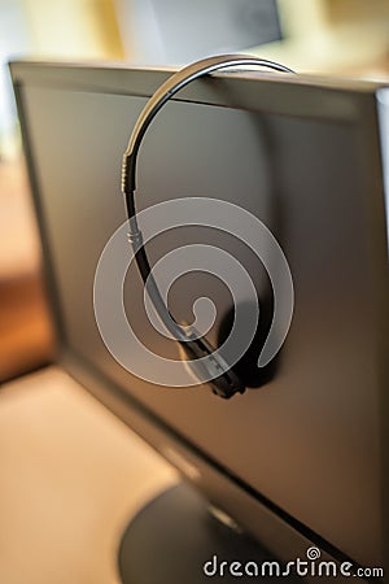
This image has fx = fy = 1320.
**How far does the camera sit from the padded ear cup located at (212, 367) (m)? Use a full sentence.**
The padded ear cup located at (212, 367) has a depth from the camera of 0.789 metres.

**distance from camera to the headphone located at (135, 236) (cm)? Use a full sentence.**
From the lens, the headphone located at (135, 236) is about 80.2 centimetres away.

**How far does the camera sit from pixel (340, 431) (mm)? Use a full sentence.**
Pixel (340, 431) has a depth from the camera of 722 millimetres.

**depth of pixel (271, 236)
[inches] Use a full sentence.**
The camera sees pixel (271, 236) at a depth of 28.6 inches.

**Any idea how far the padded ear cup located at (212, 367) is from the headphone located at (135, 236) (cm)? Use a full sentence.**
The headphone located at (135, 236) lies at a distance from the padded ear cup located at (212, 367) of about 9.2 centimetres.

